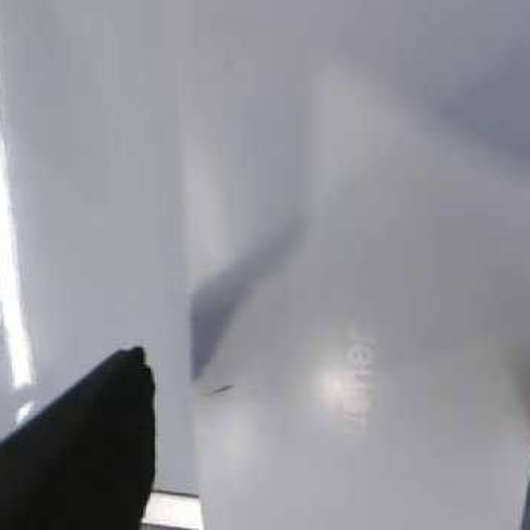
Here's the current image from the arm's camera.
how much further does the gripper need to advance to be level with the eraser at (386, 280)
0.5 centimeters
